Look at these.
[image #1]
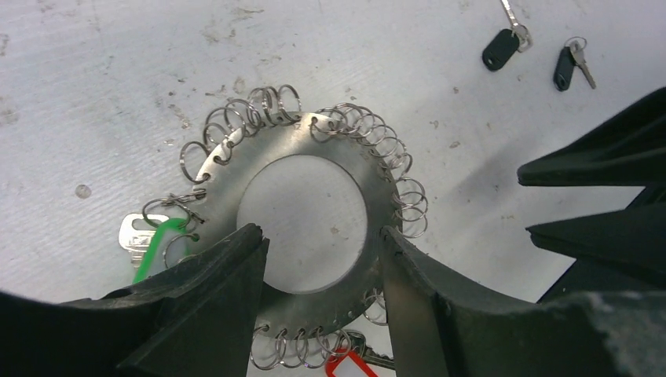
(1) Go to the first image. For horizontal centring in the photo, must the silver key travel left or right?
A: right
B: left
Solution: B: left
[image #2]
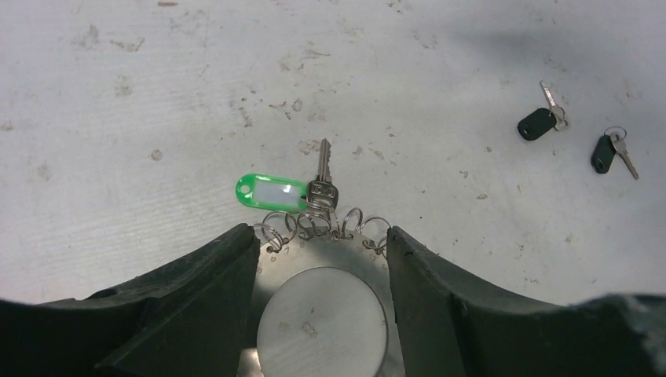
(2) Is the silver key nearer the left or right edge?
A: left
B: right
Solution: B: right
